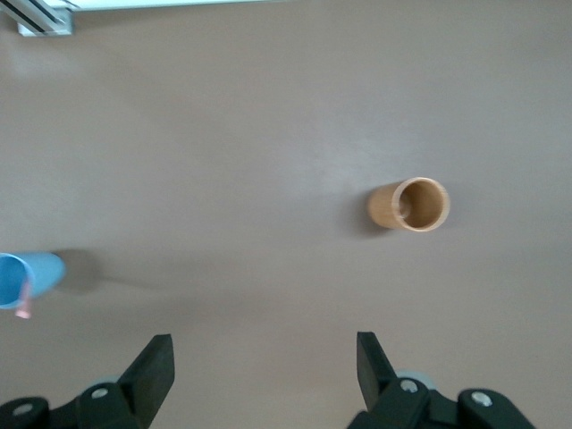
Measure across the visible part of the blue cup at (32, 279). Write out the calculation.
Physical size ≈ 6.9 cm
Endpoints: (32, 252), (32, 298)
Size in pixels = 298 - 252 = 46 px
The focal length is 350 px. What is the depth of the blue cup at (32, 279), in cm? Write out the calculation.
Depth = focal length * physical size / size in pixels = 350 * 6.9 / 46 = 52.5 cm
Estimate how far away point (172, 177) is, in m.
0.60
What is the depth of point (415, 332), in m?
0.64
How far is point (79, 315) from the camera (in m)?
0.60
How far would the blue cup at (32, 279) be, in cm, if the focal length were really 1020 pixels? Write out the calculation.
Depth = focal length * physical size / size in pixels = 1020 * 6.9 / 46 = 153.0 cm
